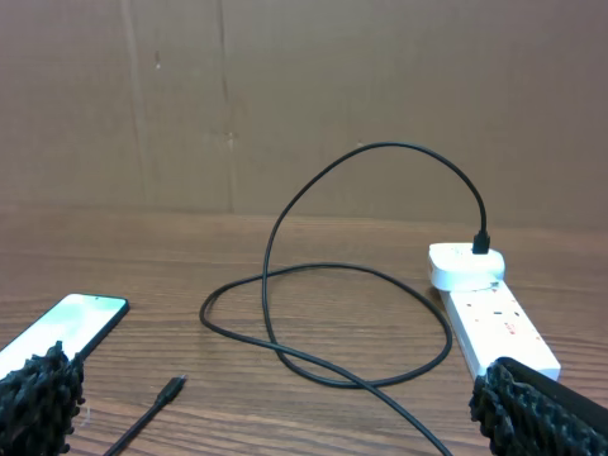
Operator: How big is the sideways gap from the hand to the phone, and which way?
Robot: Roughly 0.202 m to the left.
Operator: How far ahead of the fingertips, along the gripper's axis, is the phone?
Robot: The phone is 0.256 m ahead.
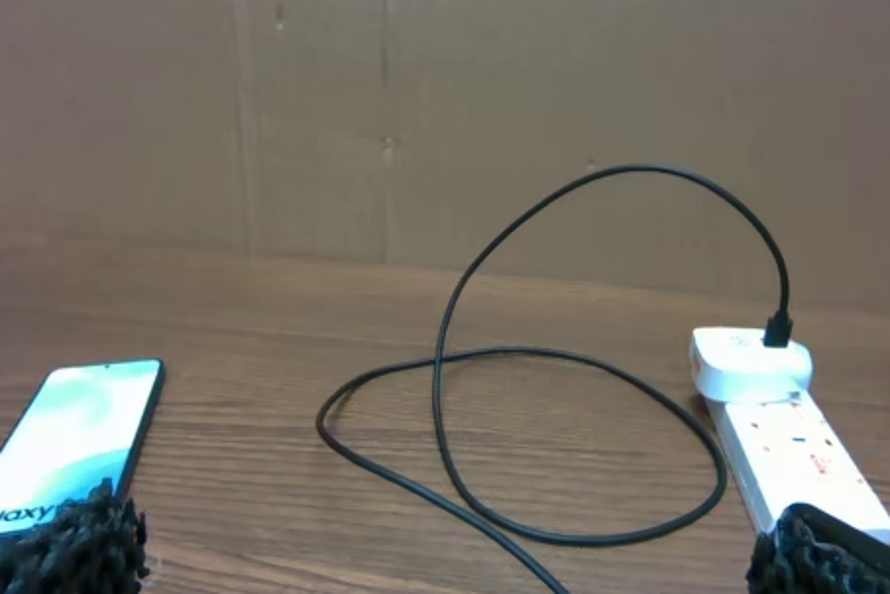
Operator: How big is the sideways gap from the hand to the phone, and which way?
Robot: Roughly 0.229 m to the left.
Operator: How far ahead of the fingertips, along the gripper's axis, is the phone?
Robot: The phone is 0.224 m ahead.
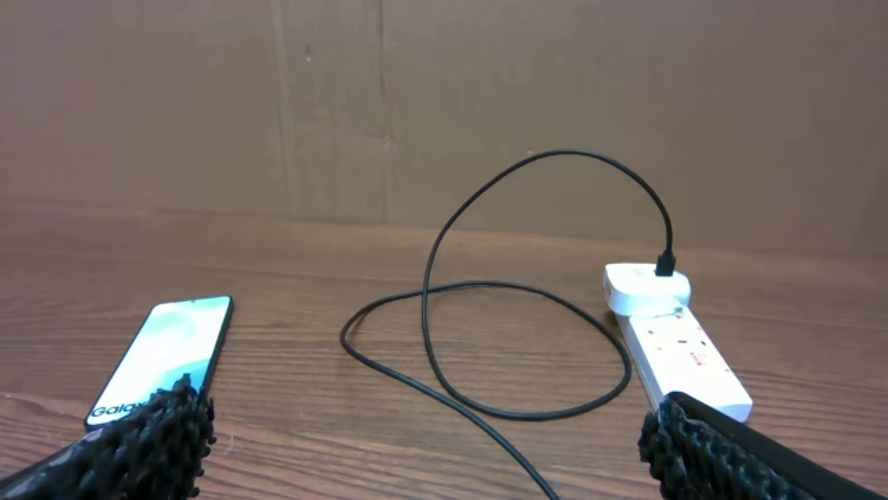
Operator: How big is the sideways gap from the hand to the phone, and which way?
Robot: Roughly 0.228 m to the left.
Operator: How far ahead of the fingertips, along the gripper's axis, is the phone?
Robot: The phone is 0.237 m ahead.
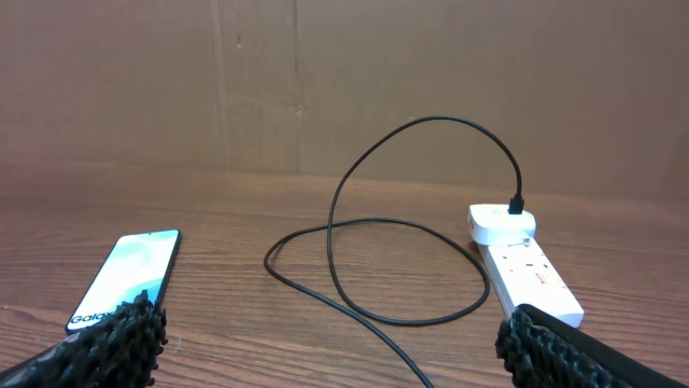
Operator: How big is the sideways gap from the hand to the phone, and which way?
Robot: Roughly 0.228 m to the left.
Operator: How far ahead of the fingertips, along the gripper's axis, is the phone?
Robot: The phone is 0.237 m ahead.
